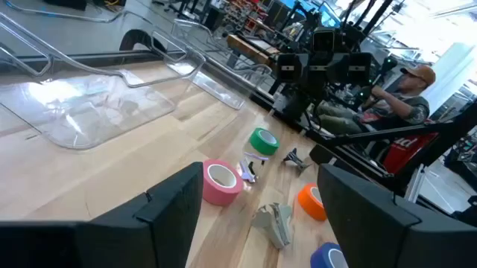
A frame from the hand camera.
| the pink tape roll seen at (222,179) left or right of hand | left |
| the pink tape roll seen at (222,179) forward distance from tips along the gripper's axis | 19.2 cm |
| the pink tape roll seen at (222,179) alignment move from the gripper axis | 3.5 cm to the left, then 11.2 cm down |
